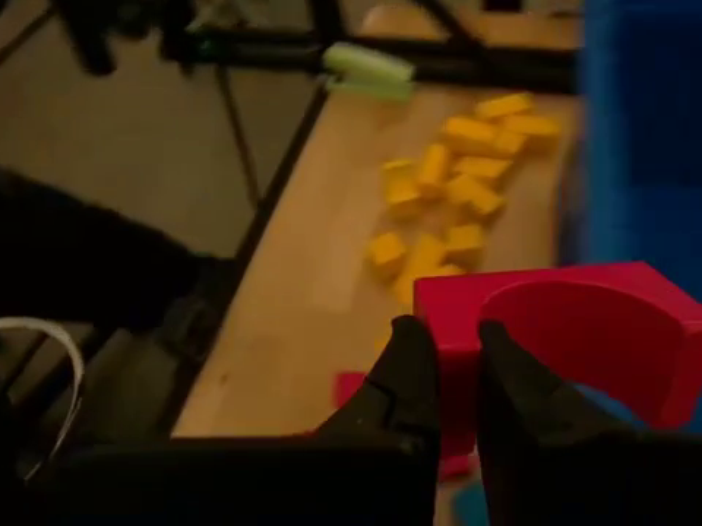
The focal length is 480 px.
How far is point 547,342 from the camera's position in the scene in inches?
4.70

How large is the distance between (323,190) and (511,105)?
0.823 feet

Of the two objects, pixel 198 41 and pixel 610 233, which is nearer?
pixel 610 233

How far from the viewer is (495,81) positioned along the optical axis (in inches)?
24.64

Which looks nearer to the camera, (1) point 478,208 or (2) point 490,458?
(2) point 490,458

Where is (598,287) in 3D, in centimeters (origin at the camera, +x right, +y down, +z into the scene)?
(6.0, 0.6, 10.9)

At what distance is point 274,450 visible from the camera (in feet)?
0.122

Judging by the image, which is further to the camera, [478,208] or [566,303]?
[478,208]

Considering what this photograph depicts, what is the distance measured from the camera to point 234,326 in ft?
1.578

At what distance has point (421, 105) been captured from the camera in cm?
63.6

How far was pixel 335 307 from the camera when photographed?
476 millimetres

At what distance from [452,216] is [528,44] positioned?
0.338 m

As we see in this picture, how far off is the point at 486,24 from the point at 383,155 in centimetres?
31.0

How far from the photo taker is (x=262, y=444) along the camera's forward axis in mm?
37

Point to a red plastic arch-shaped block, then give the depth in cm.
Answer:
[566,348], 12.0 cm

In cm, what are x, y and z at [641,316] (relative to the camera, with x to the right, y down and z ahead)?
(6.8, 1.3, 10.5)

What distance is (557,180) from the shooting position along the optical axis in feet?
1.763

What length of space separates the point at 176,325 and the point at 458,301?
0.374 meters
